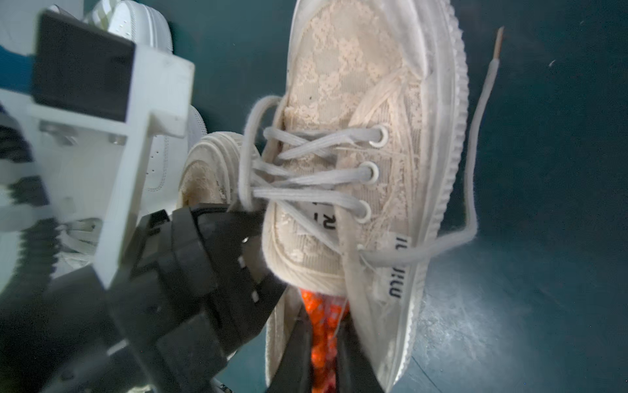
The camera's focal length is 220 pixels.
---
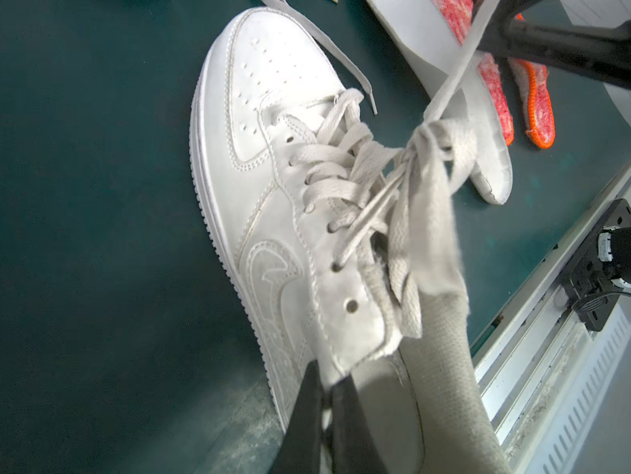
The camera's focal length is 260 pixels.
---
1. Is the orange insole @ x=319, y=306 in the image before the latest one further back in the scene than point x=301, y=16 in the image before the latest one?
no
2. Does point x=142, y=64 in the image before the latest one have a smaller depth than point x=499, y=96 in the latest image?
yes
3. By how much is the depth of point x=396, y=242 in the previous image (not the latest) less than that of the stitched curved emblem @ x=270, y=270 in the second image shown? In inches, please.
1.2 inches
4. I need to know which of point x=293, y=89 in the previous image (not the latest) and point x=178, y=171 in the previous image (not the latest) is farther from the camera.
point x=178, y=171 in the previous image (not the latest)
